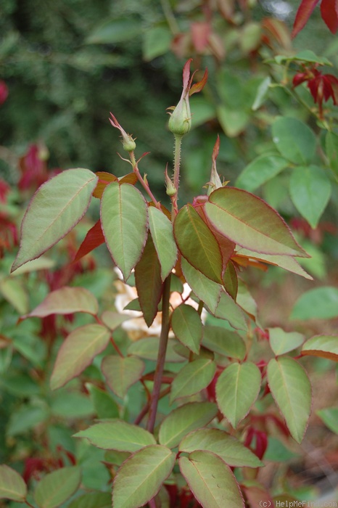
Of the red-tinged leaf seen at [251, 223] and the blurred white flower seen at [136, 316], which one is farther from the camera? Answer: the blurred white flower
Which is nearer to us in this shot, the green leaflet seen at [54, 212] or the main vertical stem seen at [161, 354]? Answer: the green leaflet
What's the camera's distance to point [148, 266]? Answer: 37.0 cm
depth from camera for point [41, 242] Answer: 33.6 cm
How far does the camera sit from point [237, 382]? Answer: 38.2 cm
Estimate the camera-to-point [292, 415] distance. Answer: 36.9 cm
